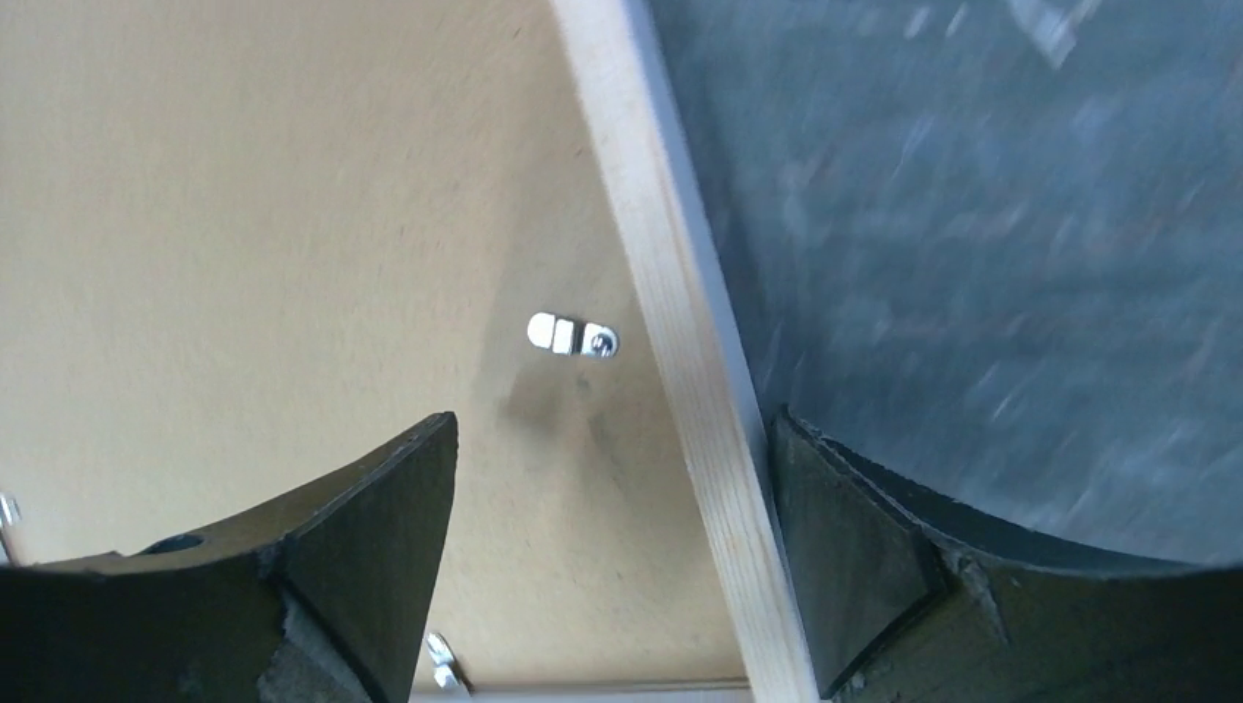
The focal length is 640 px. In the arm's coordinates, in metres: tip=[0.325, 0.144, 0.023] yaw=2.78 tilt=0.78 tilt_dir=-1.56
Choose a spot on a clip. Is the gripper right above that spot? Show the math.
Clip: pixel (572, 336)
Where the gripper would land: (634, 407)
Error right in the image ≈ -0.017 m
Error up in the image ≈ 0.018 m
Image right, in the arm's axes = (cos(yaw), sin(yaw)) = (cos(2.78), sin(2.78)) = (-0.935, 0.354)
Image up, in the arm's axes = (-sin(yaw), cos(yaw)) = (-0.354, -0.935)
Move = error right × image right + error up × image up = -0.017 × (-0.935, 0.354) + 0.018 × (-0.354, -0.935) = (0.010, -0.023) m
Goal = tip + move = (0.325, 0.144) + (0.010, -0.023) = (0.335, 0.121) m
Length of the move = √(0.010² + (-0.023)²) = 0.025 m
Lined up (within 0.02 m)? 0.025 ≥ 0.02, so no
